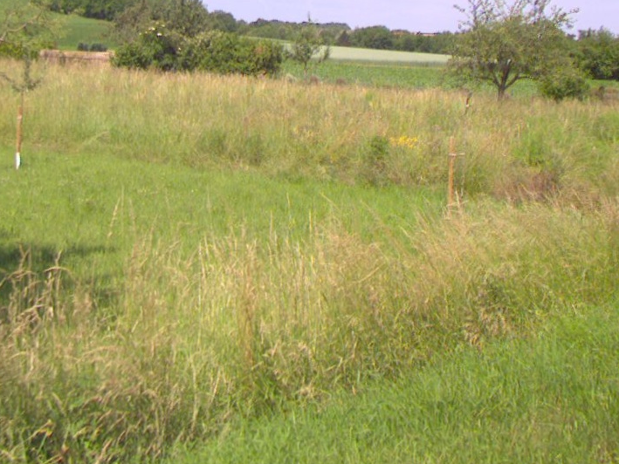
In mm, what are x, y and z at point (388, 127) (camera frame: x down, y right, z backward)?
(-2271, 1703, -19653)

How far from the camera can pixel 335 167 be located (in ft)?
56.3

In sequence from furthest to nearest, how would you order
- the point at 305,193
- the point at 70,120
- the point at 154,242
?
1. the point at 70,120
2. the point at 305,193
3. the point at 154,242

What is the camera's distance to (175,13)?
183 ft

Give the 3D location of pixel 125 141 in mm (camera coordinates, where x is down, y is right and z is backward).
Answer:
(-1885, -4076, -18718)

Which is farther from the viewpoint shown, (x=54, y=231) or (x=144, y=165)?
(x=144, y=165)

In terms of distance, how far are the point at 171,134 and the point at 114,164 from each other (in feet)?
7.51

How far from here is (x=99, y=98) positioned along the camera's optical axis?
2425cm

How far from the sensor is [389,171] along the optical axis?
1665 centimetres

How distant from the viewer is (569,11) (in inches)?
1532

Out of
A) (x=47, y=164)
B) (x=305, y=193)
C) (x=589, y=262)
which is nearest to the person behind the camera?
(x=589, y=262)

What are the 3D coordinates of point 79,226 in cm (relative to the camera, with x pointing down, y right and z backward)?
(-6, -313, -1151)

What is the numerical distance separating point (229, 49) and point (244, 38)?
3.87ft

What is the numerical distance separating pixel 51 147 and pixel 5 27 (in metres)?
31.3

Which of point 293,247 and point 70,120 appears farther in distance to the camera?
point 70,120

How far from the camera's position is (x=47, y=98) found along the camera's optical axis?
23.1m

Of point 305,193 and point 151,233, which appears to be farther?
point 305,193

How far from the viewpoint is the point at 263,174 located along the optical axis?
1710cm

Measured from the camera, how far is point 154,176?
1600 centimetres

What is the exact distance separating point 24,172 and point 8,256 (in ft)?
20.0

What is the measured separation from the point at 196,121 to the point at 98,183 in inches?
201

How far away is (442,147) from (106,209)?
7.05 meters

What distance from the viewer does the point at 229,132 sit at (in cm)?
1847
